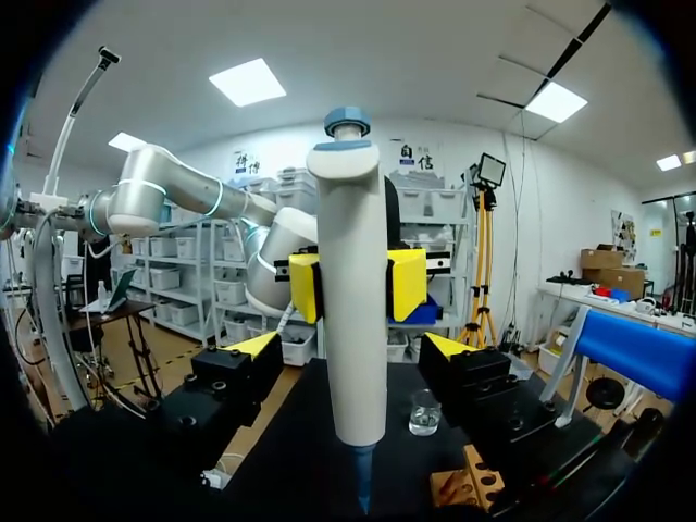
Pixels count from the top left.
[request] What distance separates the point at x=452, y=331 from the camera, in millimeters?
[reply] Approximately 2046 mm.
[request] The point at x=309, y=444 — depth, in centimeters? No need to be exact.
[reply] Approximately 30 cm.
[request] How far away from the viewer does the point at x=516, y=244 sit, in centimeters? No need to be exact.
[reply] Approximately 211 cm.
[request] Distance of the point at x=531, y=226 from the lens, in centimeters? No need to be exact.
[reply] Approximately 209 cm.
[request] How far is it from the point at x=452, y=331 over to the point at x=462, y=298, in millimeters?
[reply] Approximately 346 mm.
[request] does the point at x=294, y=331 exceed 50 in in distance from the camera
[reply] Yes.
